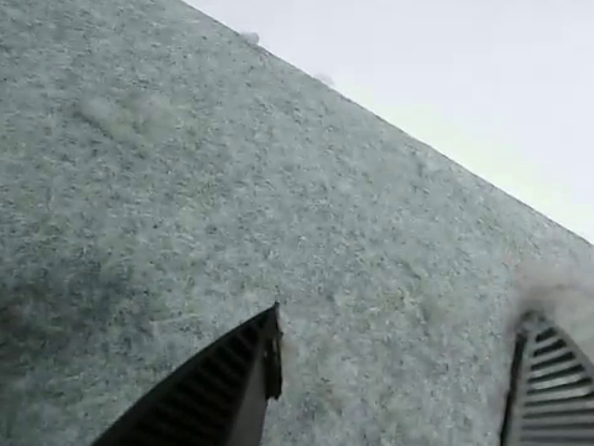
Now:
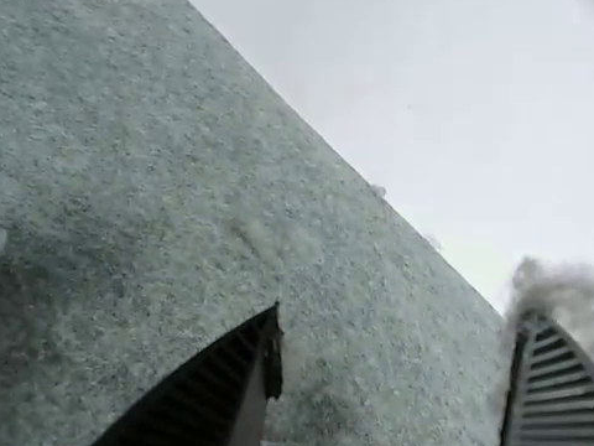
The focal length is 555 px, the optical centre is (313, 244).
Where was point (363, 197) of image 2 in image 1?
[233, 49]
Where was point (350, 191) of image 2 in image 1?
[216, 46]
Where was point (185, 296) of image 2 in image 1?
[26, 199]
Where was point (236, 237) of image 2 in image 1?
[80, 123]
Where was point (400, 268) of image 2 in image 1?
[290, 115]
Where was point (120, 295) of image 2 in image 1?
out of view
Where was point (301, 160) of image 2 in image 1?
[148, 23]
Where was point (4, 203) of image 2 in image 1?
out of view
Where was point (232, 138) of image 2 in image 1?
[51, 15]
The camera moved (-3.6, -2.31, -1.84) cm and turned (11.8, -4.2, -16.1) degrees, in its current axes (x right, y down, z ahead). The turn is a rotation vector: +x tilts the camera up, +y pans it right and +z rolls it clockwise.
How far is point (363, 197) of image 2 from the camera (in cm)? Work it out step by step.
Match in image 1: (233, 49)
Lens distortion: small
With the camera's turn undone = (233, 49) rotated by (-11.8, 4.2, 16.1) degrees = (315, 162)
Shift in x = 315 - 363 = -48 px
Pixels from centre = 315 - 313 = 2 px
Depth = (focal length · move right - pixels from centre · move ahead) / shift = (555 · (-3.6) - 2 · (-1.84)) / (-48) = (-1998 - (-3.68)) / (-48) = -1994.32 / (-48) = 41.5 cm
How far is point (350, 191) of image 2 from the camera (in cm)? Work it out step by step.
Match in image 1: (216, 46)
Lens distortion: small
With the camera's turn undone = (216, 46) rotated by (-11.8, 4.2, 16.1) degrees = (301, 155)
Shift in x = 301 - 350 = -49 px
Pixels from centre = 301 - 313 = -12 px
Depth = (focal length · move right - pixels from centre · move ahead) / shift = (555 · (-3.6) - (-12) · (-1.84)) / (-49) = (-1998 - 22.08) / (-49) = -2020.08 / (-49) = 41.2 cm
